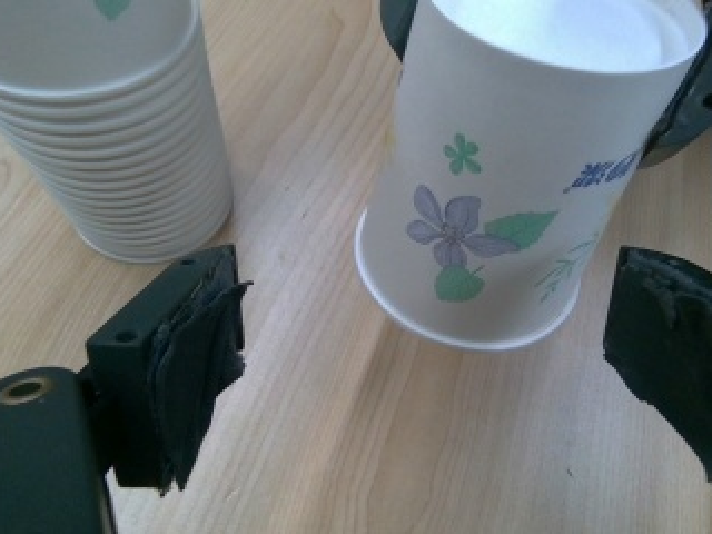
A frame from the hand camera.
Of point column 252, row 412 and point column 16, row 127, the one farther from the camera is point column 252, row 412.
Point column 114, row 50 has a depth from the camera of 132 millimetres.
The camera is separated from point column 21, row 401 by 62 millimetres.
The depth of point column 156, row 394 is 68 millimetres.
The distance between the camera and point column 232, row 325 comes out to 89 millimetres.
Between point column 495, row 52 and point column 156, row 394, the distance is 75 millimetres.
Point column 495, row 52 is at a depth of 80 millimetres.
